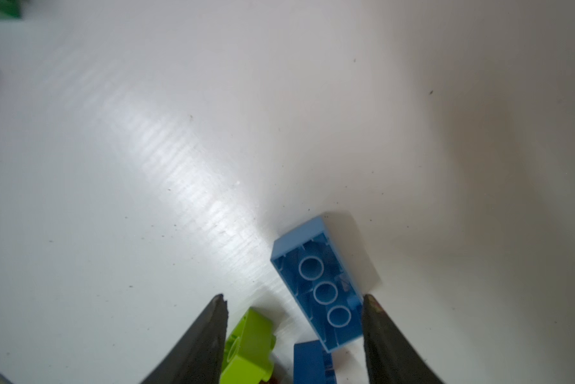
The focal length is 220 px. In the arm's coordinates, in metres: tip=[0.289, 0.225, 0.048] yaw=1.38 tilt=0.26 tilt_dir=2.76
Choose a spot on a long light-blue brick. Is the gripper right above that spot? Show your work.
Long light-blue brick: pixel (317, 285)
Where the gripper would land: (292, 283)
Error right in the image ≈ 0.013 m
Error up in the image ≈ 0.000 m
Image right, in the arm's axes = (cos(yaw), sin(yaw)) = (cos(1.38), sin(1.38)) = (0.190, 0.982)
Image up, in the arm's axes = (-sin(yaw), cos(yaw)) = (-0.982, 0.190)
Move = error right * image right + error up * image up = 0.013 * (0.190, 0.982) + 0.000 * (-0.982, 0.190) = (0.002, 0.013) m
Goal = tip + move = (0.289, 0.225) + (0.002, 0.013) = (0.291, 0.238) m
Distance to move = sqrt(0.002^2 + 0.013^2) = 0.013 m
Lined up (within 0.02 m)? 0.013 < 0.02, so yes
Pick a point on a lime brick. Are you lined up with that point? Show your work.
Lime brick: pixel (248, 348)
Where the gripper would land: (292, 283)
Error right in the image ≈ -0.025 m
Error up in the image ≈ -0.037 m
Image right, in the arm's axes = (cos(yaw), sin(yaw)) = (cos(1.38), sin(1.38)) = (0.190, 0.982)
Image up, in the arm's axes = (-sin(yaw), cos(yaw)) = (-0.982, 0.190)
Move = error right * image right + error up * image up = -0.025 * (0.190, 0.982) + (-0.037) * (-0.982, 0.190) = (0.032, -0.032) m
Goal = tip + move = (0.289, 0.225) + (0.032, -0.032) = (0.321, 0.193) m
Distance to move = sqrt(0.032^2 + (-0.032)^2) = 0.045 m
Lined up (within 0.02 m)? 0.045 >= 0.02, so no
